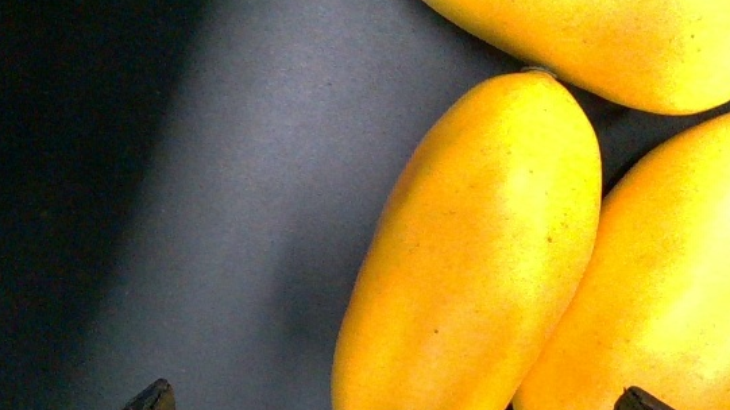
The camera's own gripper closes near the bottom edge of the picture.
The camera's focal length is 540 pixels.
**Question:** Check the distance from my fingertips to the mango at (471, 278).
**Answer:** Roughly 3.7 cm.

